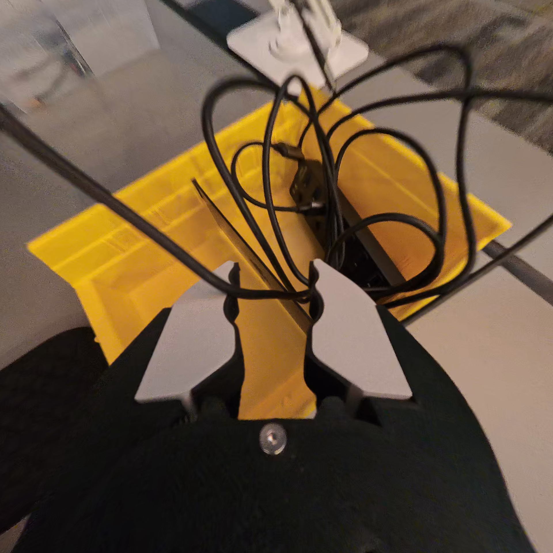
Prompt: How much distance separates the camera from point (347, 7)?
Response: 1796 millimeters.

Prompt: Would you say point (437, 291) lies more than 200 millimeters from where the camera is? Return a boolean.
Response: False

Prompt: So how far is point (550, 217) from point (347, 7)?
Response: 2679 millimeters.

Prompt: How much is the distance from point (390, 70) to point (6, 454)?
Response: 666 millimeters.

Prompt: I want the one farther from the camera, point (222, 199) or point (390, 70).
Response: Point (390, 70).

Prompt: From where this photo was taken, how far away is point (550, 217)?
Response: 122 millimeters.

